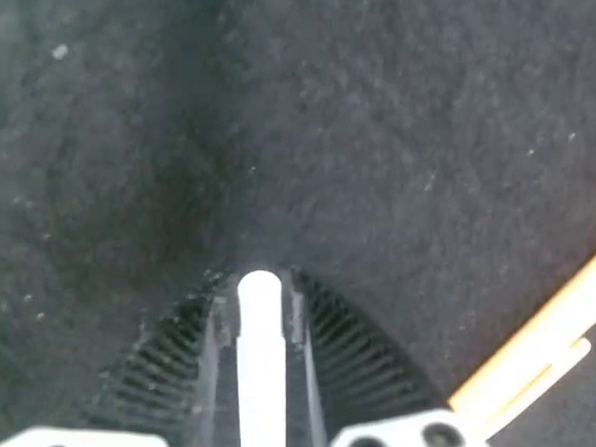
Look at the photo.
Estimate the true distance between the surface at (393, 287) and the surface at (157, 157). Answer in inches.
approx. 2.7 in

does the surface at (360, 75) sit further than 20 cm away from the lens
no

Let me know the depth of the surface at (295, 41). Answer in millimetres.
approx. 105 mm

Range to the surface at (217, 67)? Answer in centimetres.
approx. 10.6 cm

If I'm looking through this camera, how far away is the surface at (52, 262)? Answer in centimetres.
approx. 12.0 cm

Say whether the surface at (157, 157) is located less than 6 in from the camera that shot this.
yes

